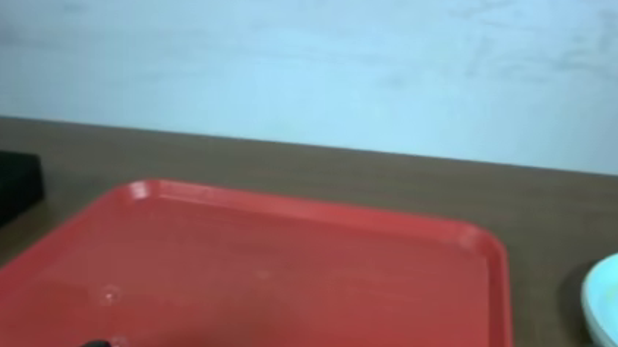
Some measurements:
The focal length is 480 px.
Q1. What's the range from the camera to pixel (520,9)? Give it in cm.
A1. 52.7

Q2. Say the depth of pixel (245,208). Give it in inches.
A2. 20.1

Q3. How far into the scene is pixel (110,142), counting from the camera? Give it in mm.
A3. 689

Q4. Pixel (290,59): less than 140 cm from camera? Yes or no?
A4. yes

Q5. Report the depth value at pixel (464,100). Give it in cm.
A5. 58.9

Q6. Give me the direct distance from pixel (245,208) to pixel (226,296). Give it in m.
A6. 0.136

